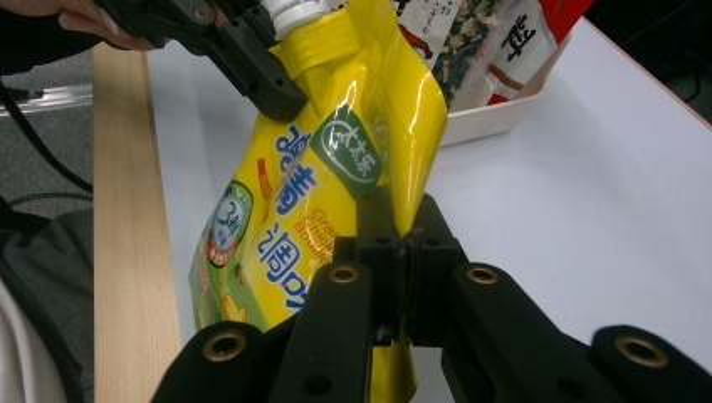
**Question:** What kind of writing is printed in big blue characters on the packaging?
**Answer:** The big blue characters are Chinese, with white outlines.

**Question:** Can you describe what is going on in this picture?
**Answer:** Black gripper jaws are pinching the side of a bright yellow pouch with a white cap, while another black gripper is near its top. Behind it, a white container holding packaged goods sits on a white table with a wood-coloured edge. Part of a person and some dark cables can be seen on the left.

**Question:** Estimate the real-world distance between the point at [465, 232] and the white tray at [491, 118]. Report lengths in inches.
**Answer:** I'd say 3.7 inches.

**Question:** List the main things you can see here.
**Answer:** Black grippers, capped pouch, container of packets, table, cables, person's hand

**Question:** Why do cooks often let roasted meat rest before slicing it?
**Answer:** Resting helps the meat keep more of its juices when it is cut.

